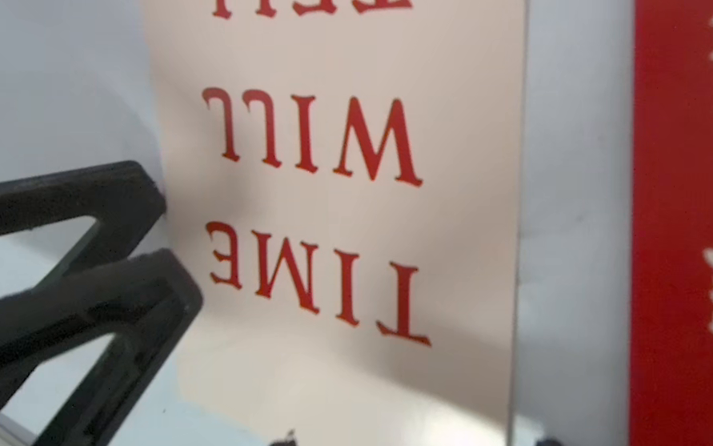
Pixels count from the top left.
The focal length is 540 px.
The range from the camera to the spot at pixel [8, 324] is 9.2 cm.
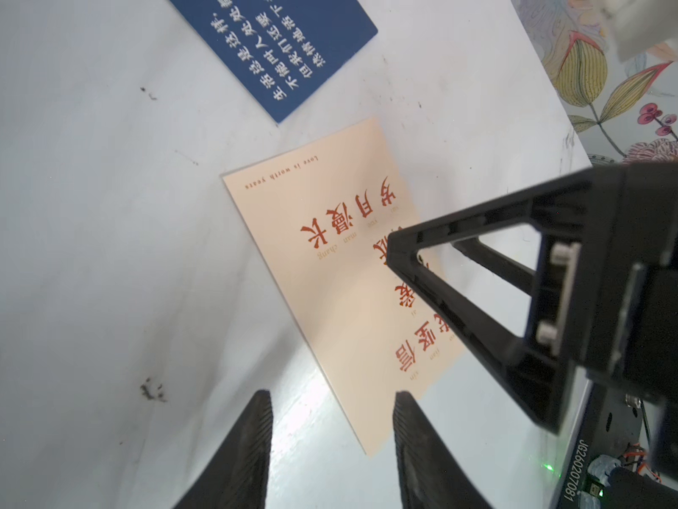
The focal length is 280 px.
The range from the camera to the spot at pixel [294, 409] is 13.1 cm.
